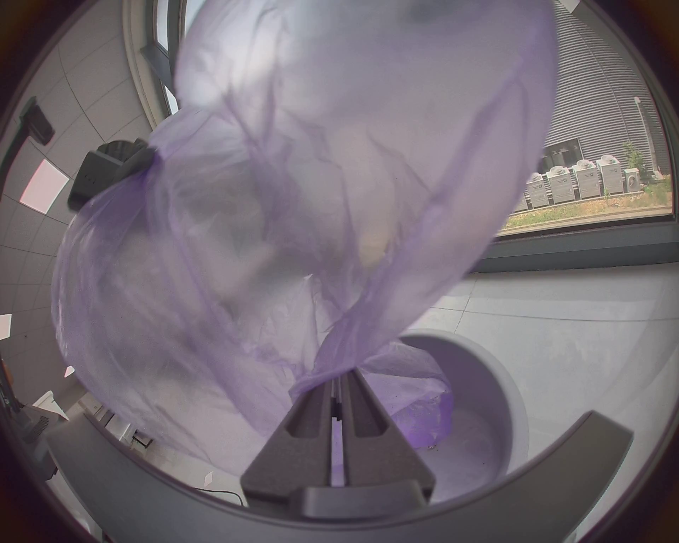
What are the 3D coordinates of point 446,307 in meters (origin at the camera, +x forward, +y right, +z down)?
(0.449, 0.291, 0.095)

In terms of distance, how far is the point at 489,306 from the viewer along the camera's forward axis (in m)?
0.350

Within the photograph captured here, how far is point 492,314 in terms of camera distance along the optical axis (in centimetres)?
33.0

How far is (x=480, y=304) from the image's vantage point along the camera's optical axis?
37.4 cm

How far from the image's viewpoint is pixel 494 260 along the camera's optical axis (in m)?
0.384

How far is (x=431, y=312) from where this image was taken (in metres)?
0.473

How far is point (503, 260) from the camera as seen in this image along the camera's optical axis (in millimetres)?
362

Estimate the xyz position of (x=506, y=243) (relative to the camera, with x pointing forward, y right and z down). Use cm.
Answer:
(37.5, 44.4, -7.7)

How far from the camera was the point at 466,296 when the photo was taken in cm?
42.3

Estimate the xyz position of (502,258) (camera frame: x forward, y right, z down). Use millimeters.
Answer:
(361, 410, -36)

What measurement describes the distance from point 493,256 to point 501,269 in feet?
0.134

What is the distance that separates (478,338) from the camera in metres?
0.319

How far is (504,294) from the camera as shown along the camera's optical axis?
0.336 m

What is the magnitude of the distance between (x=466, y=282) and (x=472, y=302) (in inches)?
3.09
